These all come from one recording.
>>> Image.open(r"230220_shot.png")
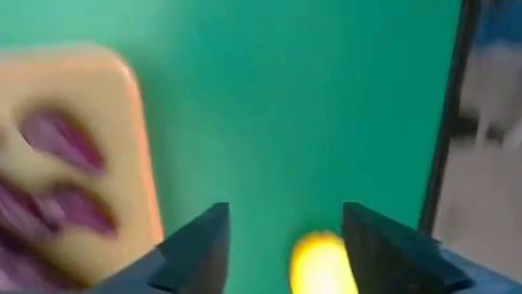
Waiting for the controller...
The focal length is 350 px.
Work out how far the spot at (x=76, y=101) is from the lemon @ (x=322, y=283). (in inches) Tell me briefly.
8.1 inches
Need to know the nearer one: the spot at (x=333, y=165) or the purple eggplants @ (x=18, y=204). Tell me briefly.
The purple eggplants @ (x=18, y=204), I think.
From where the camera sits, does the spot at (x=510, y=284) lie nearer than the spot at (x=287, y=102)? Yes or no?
Yes
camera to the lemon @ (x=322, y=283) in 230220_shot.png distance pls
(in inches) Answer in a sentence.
Its depth is about 9.8 inches.
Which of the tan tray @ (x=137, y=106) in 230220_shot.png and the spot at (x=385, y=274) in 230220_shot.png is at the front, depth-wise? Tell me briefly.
Should be the spot at (x=385, y=274) in 230220_shot.png.
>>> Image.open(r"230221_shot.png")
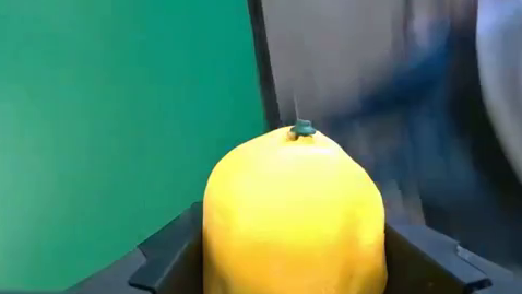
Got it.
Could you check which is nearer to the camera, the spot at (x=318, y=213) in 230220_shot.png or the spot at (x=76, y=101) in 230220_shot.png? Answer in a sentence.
The nearer one is the spot at (x=76, y=101) in 230220_shot.png.
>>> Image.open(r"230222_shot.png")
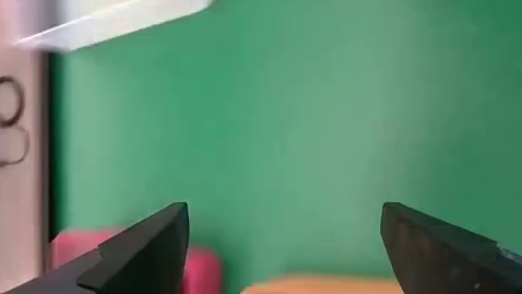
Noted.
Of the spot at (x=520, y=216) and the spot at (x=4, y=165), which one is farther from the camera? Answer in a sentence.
It would be the spot at (x=4, y=165).
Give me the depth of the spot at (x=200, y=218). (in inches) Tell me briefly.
14.8 inches from the camera.
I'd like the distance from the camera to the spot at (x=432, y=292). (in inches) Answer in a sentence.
The spot at (x=432, y=292) sits about 3.3 inches away.
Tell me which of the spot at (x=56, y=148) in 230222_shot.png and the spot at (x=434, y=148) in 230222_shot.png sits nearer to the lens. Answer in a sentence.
That would be the spot at (x=434, y=148) in 230222_shot.png.
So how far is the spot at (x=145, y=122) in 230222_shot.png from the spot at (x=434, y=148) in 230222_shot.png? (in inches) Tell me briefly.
Somewhere around 11.9 inches.
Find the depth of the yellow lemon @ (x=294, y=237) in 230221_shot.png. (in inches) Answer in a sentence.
The camera is 3.0 inches from the yellow lemon @ (x=294, y=237) in 230221_shot.png.
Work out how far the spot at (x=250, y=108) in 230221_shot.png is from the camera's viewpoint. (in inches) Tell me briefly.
Estimated at 12.6 inches.
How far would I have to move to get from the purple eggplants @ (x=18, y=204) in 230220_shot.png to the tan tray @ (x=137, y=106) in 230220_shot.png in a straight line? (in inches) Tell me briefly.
About 3.7 inches, straight-line.
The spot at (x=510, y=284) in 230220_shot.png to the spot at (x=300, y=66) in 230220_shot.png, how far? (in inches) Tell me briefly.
Close to 8.0 inches.
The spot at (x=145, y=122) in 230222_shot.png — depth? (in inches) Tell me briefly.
Roughly 16.1 inches from the viewpoint.
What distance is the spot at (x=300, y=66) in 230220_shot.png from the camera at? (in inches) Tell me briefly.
Around 9.7 inches.
